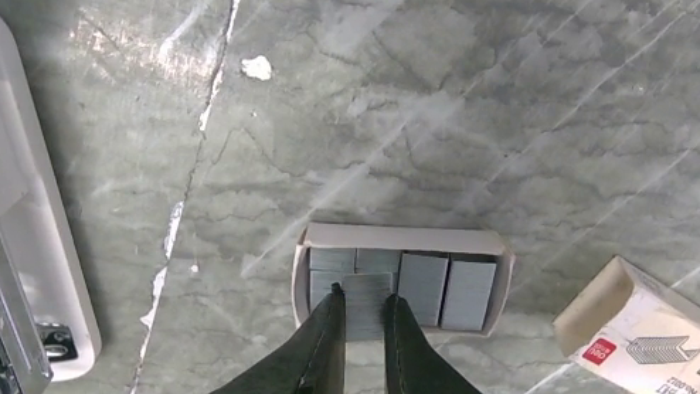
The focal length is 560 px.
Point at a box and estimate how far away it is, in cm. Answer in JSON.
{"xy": [627, 329], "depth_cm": 16.5}
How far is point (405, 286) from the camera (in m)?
0.151
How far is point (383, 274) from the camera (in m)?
0.149
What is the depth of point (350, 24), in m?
0.130
